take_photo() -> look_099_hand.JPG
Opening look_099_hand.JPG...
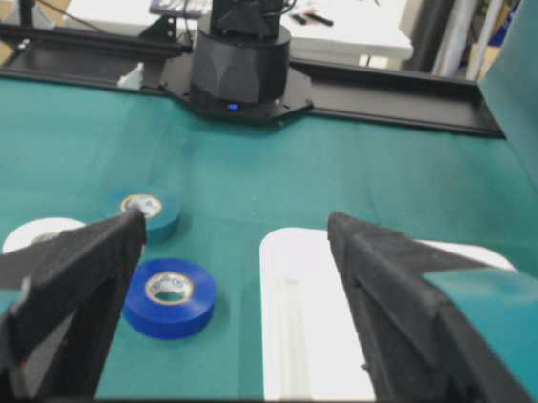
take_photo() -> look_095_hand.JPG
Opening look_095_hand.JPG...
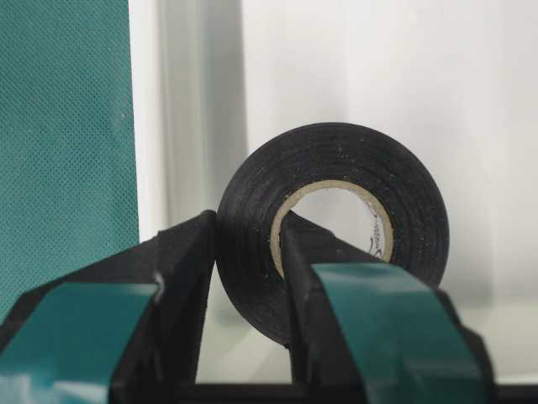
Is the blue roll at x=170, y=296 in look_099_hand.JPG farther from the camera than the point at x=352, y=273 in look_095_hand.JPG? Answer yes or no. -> Yes
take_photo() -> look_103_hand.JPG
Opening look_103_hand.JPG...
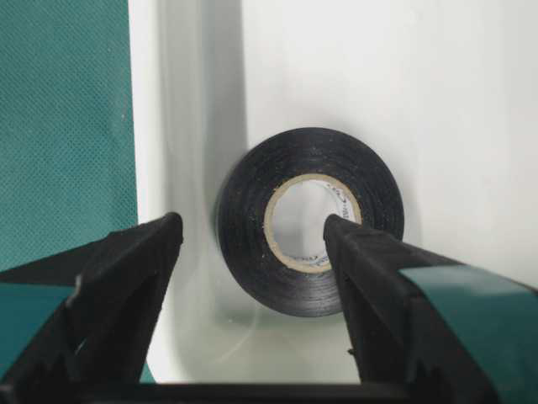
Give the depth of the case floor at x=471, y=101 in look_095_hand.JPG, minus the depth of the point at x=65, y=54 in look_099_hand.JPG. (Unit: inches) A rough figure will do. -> -28 in
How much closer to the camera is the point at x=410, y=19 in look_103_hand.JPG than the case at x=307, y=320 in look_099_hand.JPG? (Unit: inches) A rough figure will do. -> 11 in
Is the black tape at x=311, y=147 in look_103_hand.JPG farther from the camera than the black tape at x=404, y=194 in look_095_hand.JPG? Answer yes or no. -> Yes
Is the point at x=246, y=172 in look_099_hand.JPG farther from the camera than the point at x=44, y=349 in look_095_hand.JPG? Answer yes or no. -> Yes
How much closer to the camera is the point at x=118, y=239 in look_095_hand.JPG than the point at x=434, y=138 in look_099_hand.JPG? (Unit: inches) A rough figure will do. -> 25 in
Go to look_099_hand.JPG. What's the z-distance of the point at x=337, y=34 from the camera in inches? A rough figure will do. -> 63 in
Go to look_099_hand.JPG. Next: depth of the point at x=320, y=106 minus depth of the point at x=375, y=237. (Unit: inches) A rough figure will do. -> 30 in
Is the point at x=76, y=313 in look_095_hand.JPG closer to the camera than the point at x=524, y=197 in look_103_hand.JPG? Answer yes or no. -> Yes
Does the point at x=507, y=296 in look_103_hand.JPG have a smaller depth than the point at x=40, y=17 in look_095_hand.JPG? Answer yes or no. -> Yes
